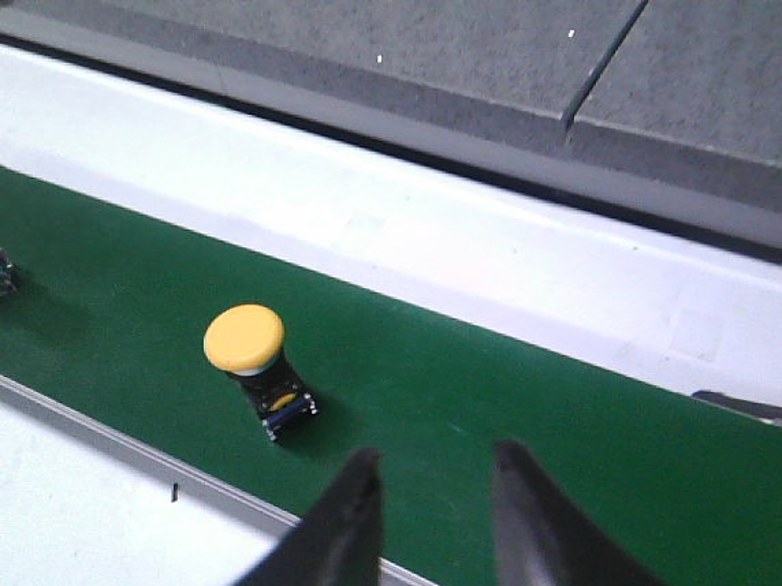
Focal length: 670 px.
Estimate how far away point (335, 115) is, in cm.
62.2
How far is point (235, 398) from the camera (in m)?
0.391
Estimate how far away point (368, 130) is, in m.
0.615
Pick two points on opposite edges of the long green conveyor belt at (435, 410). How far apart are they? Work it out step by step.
True span ≈ 14.1 cm
Endpoints: (387, 556), (465, 324)
Apparent span = √((465 − 387)² + (556 − 324)²) = 245 px
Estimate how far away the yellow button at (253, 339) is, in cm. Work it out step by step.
True span ≈ 3.7 cm
Endpoints: (204, 339), (282, 339)
Apparent span = 282 − 204 = 78 px
Distance = focal length × true span / apparent span = 670 × 3.7 / 78 = 31.8 cm
